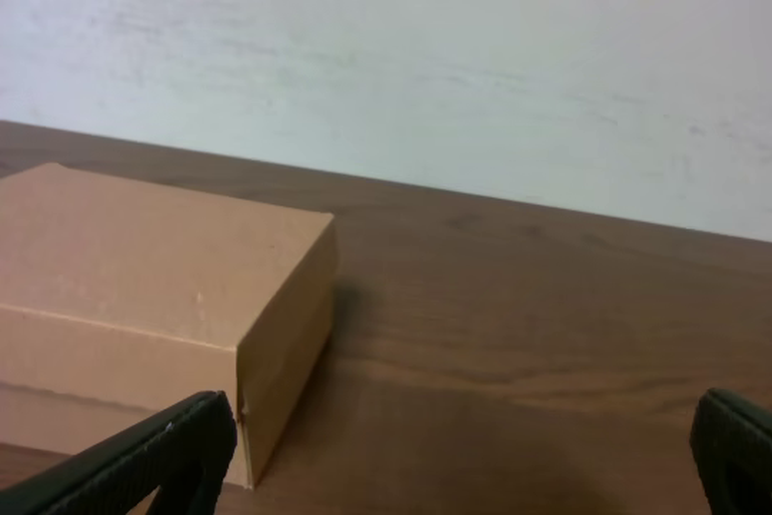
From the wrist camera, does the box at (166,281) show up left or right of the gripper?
left
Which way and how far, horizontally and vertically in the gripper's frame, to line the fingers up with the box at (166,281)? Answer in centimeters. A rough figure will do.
14 to the left, 3 down
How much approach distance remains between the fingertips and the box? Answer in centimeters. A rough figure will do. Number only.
12
